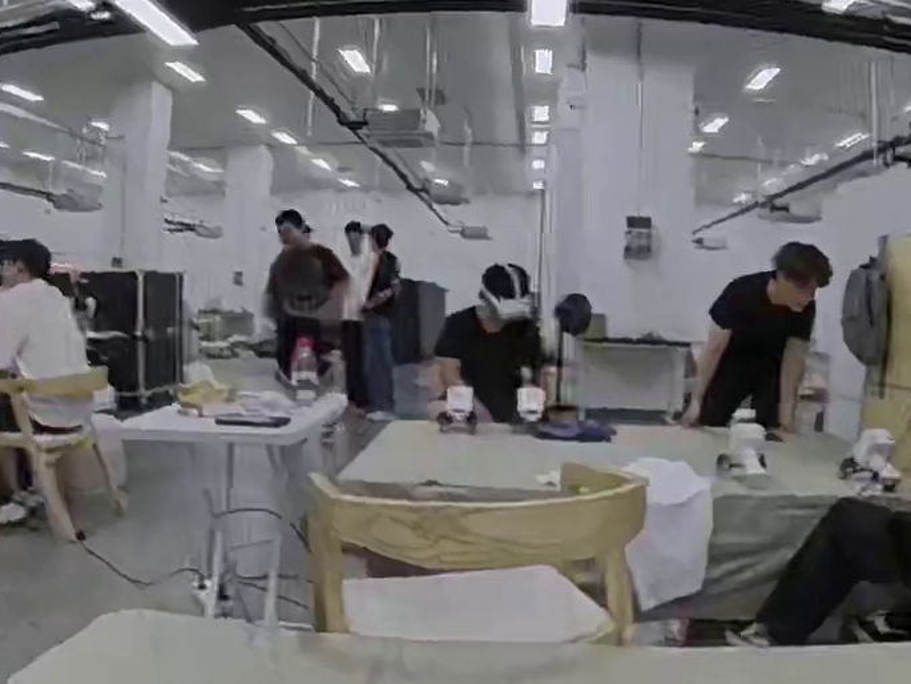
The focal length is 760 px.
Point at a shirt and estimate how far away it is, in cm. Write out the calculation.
Location: (507, 357)
Edges: (440, 332), (530, 378)
Apparent span = √((530 − 440)² + (378 − 332)²) = 101 px
Actual span ≈ 43.9 cm
Depth = focal length × actual span / apparent span = 760 × 43.9 / 101 = 330.3 cm
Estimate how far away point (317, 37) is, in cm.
767.3
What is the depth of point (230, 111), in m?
7.909
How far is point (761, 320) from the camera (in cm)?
295.4
